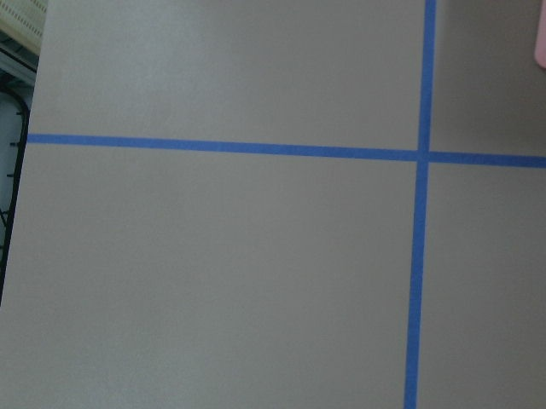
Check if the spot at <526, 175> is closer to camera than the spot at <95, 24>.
yep

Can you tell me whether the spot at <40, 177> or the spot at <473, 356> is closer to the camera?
spot at <473, 356>

